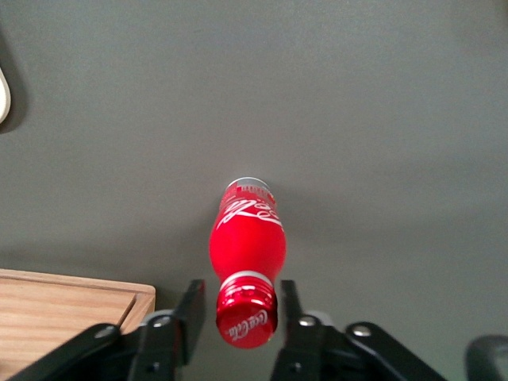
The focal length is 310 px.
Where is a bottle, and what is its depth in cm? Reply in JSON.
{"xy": [248, 238], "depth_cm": 17.6}
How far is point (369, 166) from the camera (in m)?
0.308
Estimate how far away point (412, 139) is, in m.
0.304
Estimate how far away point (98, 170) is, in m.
0.291
